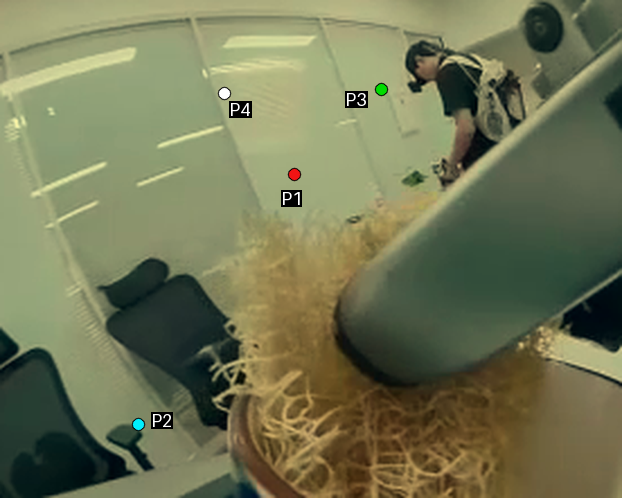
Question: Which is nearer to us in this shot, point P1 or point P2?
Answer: point P2

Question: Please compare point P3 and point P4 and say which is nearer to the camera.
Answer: point P4

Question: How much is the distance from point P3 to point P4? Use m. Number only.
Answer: 1.52

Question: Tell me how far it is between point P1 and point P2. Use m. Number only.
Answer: 1.76

